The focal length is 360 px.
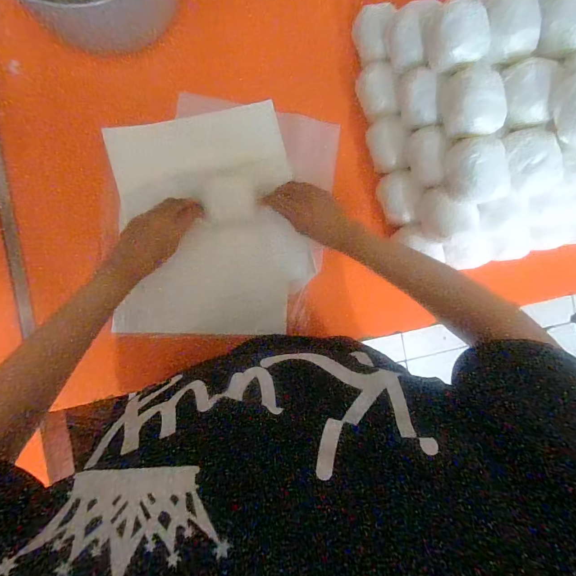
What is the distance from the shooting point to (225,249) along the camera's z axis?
19.31 inches

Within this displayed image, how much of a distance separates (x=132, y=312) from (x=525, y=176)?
49.7 cm

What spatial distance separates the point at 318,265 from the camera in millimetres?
511

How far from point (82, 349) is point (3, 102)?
1.116 feet

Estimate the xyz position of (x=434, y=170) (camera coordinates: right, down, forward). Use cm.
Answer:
(18.9, -15.4, 45.6)

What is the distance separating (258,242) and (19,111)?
36.0 cm

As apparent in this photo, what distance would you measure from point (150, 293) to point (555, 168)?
514 mm

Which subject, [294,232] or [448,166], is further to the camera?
[294,232]

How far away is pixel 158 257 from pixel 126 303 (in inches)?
2.62

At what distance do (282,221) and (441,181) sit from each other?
212mm

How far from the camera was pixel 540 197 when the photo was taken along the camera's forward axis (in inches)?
18.02

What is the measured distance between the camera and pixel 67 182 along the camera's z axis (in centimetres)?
51.1

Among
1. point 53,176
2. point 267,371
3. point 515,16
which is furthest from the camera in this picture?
point 53,176

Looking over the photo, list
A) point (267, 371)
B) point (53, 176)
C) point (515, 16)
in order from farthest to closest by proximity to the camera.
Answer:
1. point (53, 176)
2. point (515, 16)
3. point (267, 371)

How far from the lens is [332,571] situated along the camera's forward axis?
0.918ft

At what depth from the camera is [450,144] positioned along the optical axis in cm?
43.6

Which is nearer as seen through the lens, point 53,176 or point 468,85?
point 468,85

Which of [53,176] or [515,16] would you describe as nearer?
[515,16]

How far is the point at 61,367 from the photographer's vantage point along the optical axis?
1.216 ft

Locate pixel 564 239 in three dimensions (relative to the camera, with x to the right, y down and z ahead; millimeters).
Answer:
(391, -73, 515)

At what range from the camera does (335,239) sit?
1.661ft

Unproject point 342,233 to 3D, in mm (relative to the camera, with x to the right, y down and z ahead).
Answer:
(77, -80, 507)

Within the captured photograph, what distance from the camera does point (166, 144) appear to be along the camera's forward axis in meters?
0.44
